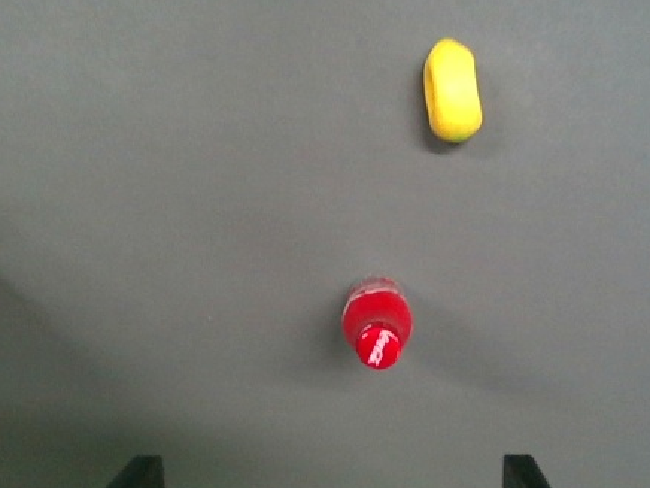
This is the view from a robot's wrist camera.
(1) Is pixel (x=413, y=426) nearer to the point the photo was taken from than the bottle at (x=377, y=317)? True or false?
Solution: False.
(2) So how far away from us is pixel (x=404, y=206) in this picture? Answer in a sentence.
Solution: The distance between the lens and pixel (x=404, y=206) is 20.6 inches.
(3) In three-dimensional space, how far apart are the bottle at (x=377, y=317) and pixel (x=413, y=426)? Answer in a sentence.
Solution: In the real scene, the bottle at (x=377, y=317) and pixel (x=413, y=426) are separated by 8.1 inches, point to point.
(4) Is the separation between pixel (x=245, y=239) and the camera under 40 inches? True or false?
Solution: True.
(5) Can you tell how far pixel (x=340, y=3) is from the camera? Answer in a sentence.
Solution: The distance between the camera and pixel (x=340, y=3) comes out to 20.3 inches.
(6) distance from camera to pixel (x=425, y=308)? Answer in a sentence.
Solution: The camera sees pixel (x=425, y=308) at a depth of 20.7 inches.
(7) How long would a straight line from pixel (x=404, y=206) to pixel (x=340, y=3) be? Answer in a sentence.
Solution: The real-world distance between pixel (x=404, y=206) and pixel (x=340, y=3) is approximately 7.4 inches.
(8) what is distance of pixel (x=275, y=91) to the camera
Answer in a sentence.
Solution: The distance between the camera and pixel (x=275, y=91) comes out to 20.6 inches.
